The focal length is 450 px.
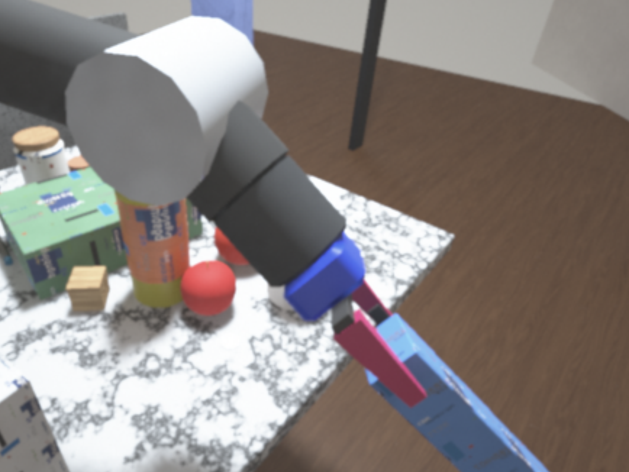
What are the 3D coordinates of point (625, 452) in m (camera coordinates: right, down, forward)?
(0.908, 0.639, 1.481)

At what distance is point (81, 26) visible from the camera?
0.826 ft

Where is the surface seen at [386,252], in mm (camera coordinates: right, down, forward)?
(102, 24, 678)

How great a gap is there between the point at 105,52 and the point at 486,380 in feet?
5.498

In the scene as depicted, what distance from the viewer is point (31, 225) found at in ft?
1.730

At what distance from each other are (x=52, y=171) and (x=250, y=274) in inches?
14.80

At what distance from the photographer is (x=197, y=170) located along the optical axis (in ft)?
0.801

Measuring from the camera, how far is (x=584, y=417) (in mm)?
1561

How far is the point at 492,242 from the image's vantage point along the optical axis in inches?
90.75

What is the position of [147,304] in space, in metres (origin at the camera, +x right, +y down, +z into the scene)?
(-0.208, 0.085, 0.540)

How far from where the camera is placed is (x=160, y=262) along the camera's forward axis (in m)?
0.501

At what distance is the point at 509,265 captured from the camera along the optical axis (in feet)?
7.115

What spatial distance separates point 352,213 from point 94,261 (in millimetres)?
405

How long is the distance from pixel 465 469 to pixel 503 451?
26 mm

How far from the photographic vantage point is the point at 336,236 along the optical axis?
27.2 cm

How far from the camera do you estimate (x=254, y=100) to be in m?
0.291
